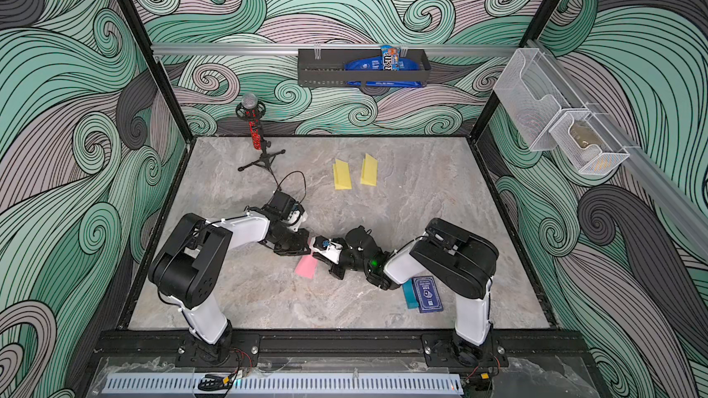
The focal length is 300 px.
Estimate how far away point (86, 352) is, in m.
0.726
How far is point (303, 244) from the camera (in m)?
0.821
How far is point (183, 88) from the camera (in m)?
1.108
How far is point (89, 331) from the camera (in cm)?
73.5
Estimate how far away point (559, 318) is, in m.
0.840
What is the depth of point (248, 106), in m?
0.970
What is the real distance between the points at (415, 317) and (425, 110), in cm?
74.5
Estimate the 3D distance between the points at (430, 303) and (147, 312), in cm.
76.0
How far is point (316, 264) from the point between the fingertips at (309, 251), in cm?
4.7
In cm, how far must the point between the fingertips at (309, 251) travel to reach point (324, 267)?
6.6
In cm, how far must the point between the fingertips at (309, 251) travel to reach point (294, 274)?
8.0
